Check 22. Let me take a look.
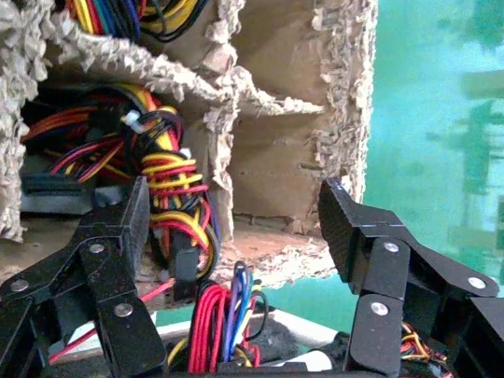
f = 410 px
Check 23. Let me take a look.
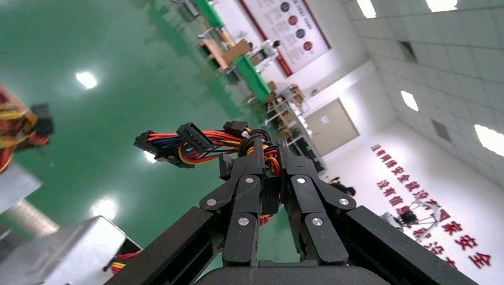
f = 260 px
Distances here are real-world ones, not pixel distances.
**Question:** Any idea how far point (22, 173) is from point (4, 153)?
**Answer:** Around 0.067 m.

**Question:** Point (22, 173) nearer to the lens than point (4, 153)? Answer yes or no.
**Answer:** No.

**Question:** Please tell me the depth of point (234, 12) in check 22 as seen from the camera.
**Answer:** Around 0.202 m.

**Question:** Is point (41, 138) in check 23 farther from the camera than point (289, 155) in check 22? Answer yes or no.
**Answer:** Yes.

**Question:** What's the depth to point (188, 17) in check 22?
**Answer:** Around 0.174 m.

